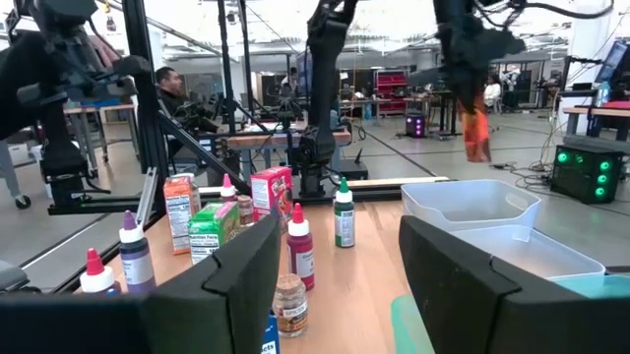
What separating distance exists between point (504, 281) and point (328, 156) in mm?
694

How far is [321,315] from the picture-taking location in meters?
0.387

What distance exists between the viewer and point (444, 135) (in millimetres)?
5038

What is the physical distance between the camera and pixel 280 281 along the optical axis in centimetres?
35.9

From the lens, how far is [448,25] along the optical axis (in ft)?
1.596

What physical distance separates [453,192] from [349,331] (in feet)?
1.243

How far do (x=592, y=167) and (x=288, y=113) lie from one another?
9.219 feet

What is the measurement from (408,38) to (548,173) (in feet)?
7.942

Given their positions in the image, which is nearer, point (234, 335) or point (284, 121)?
point (234, 335)

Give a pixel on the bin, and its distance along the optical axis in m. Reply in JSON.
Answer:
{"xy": [472, 206], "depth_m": 0.626}

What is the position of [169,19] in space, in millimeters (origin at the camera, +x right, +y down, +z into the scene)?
(-1931, -2093, 4266)

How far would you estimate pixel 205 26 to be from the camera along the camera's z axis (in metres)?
4.339

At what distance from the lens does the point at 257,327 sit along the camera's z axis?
79 millimetres

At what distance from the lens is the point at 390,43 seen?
4.366 m

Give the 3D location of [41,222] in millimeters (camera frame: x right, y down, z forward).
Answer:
(-2492, 439, 2907)

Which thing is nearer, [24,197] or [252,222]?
[252,222]

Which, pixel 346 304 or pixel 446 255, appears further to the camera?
pixel 346 304

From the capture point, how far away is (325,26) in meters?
0.637
